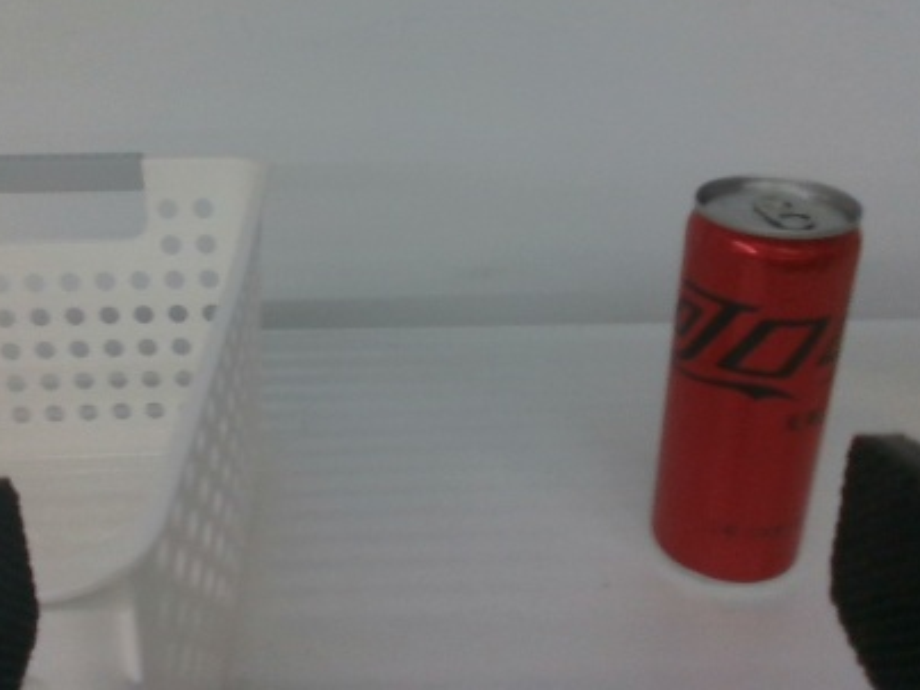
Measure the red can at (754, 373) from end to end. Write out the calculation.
Physical span ≈ 15.0 cm
Opposite edges: (728, 580), (780, 180)
Span in pixels = √((780 - 728)² + (580 - 180)²) = 403 px
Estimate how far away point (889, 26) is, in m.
0.558
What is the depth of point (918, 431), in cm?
48.7
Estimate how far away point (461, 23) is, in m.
0.567
